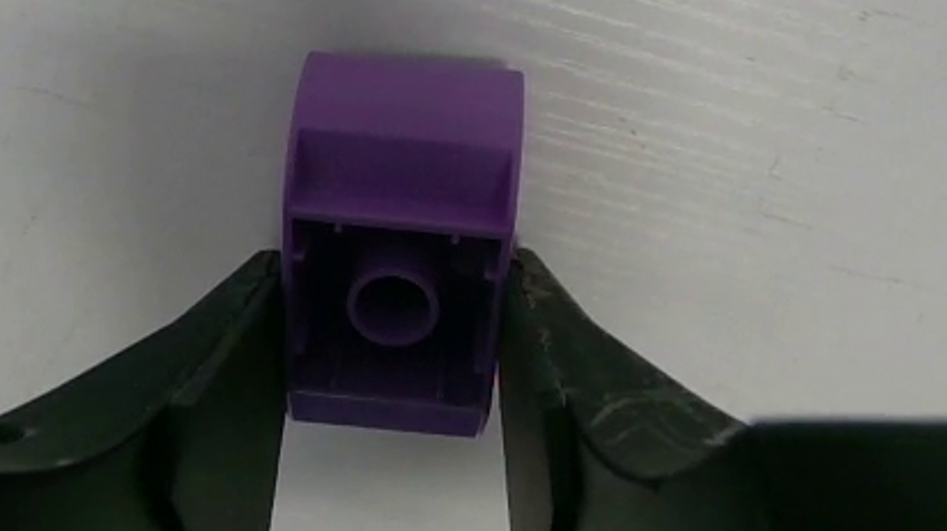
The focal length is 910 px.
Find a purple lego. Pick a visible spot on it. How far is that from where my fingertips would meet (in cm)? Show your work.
Where the fingertips would meet: pixel (393, 269), depth ≈ 14.9 cm
Purple lego: pixel (405, 145), depth ≈ 12.2 cm
Ahead = object depth - fingertip depth = 12.2 - 14.9 = -2.7 cm
Right of the fingertips ≈ 0.3 cm
Down from the fingertips ≈ -2.0 cm
Distance = √(ahead² + right² + down²) = √((-2.7)² + 0.3² + (-2.0)²) = 3.4 cm
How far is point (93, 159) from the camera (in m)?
0.144
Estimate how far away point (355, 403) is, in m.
0.136
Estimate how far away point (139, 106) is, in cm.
14.0
